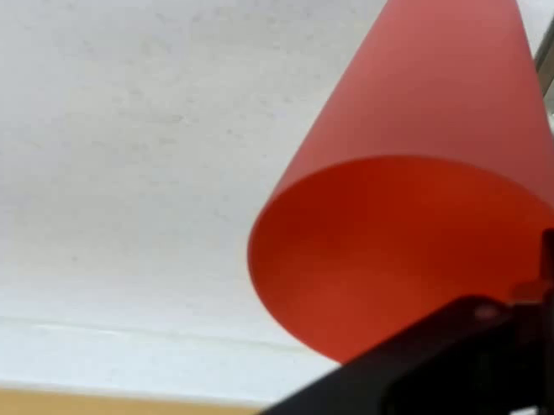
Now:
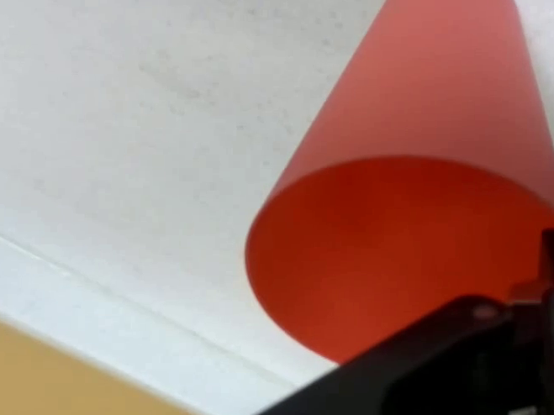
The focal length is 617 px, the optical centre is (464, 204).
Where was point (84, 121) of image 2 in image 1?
[89, 183]
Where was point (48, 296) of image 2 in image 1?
[122, 358]
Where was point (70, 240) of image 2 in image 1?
[120, 301]
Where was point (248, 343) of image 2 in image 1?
hidden
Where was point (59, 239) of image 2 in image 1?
[110, 303]
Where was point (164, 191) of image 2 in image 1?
[184, 219]
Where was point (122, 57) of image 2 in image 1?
[98, 109]
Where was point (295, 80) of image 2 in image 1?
[258, 65]
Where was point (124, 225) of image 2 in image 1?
[162, 266]
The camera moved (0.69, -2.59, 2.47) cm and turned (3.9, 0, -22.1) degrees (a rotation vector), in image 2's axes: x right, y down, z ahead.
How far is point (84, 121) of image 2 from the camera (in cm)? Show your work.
Match in image 1: (89, 183)
Lens distortion: small
With the camera's turn undone = (89, 183) rotated by (-3.9, 0, 22.1) degrees = (119, 85)
Shift in y = 85 - 121 = -36 px
Pixels from centre = 85 - 204 = -119 px
Depth = (focal length * move down - pixels from centre * move ahead) / shift = (617 * (-2.59) - (-119) * 2.47) / (-36) = (-1598.03 - (-293.93)) / (-36) = -1304.1 / (-36) = 36.2 cm
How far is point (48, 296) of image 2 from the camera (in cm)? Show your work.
Match in image 1: (122, 358)
Lens distortion: small
With the camera's turn undone = (122, 358) rotated by (-3.9, 0, 22.1) degrees = (77, 259)
Shift in y = 259 - 296 = -37 px
Pixels from centre = 259 - 204 = 55 px
Depth = (focal length * move down - pixels from centre * move ahead) / shift = (617 * (-2.59) - 55 * 2.47) / (-37) = (-1598.03 - 135.85) / (-37) = -1733.88 / (-37) = 46.9 cm
